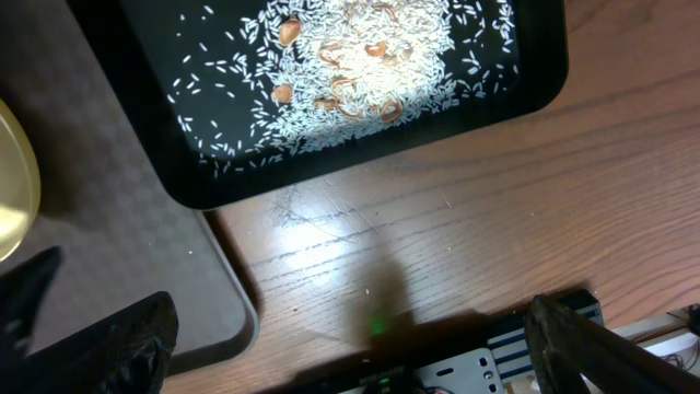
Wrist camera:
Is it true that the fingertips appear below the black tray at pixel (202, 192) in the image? Yes.
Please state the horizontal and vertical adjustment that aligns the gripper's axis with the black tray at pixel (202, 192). Move the gripper 10.8cm left and 3.6cm down.
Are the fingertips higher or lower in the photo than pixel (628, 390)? The fingertips are higher in the photo.
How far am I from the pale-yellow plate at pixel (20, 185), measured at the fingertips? Approximately 31.5cm.
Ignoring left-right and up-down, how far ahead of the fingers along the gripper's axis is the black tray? 16.9cm.
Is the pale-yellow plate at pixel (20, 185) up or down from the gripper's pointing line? Shift down.
